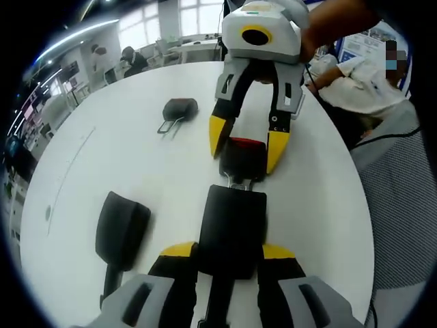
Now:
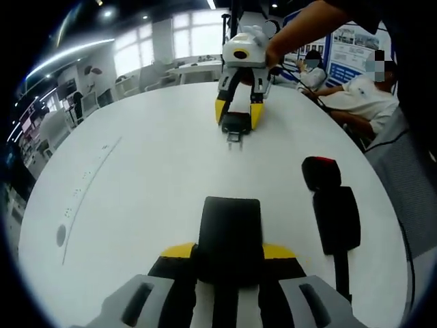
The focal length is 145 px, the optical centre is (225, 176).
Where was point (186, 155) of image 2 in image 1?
[126, 144]
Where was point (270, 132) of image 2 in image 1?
hidden
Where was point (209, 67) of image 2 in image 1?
[213, 45]
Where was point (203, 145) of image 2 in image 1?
[142, 134]
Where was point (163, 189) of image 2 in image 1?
[103, 176]
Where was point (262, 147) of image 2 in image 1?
[193, 135]
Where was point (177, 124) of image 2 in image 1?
[135, 112]
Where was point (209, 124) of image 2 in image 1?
[159, 110]
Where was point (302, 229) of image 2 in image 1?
[190, 235]
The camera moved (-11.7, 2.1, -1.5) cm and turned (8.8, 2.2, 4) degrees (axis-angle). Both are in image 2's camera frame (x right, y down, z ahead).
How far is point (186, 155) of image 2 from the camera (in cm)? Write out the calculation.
Match in image 1: (126, 144)
Lens distortion: too large to triangulate
Depth by eye ≈ 21.2 cm
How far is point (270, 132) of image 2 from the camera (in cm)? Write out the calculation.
Match in image 1: hidden, so can't triangulate
Depth by eye ≈ 25.4 cm
